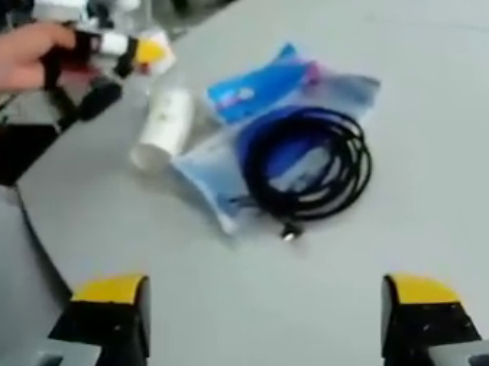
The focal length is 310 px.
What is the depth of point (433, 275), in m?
0.159
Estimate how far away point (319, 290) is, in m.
0.181
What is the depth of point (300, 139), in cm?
28.1
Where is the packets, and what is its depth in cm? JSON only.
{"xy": [264, 91], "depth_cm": 34.5}
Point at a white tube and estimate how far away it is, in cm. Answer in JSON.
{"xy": [162, 128], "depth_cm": 30.3}
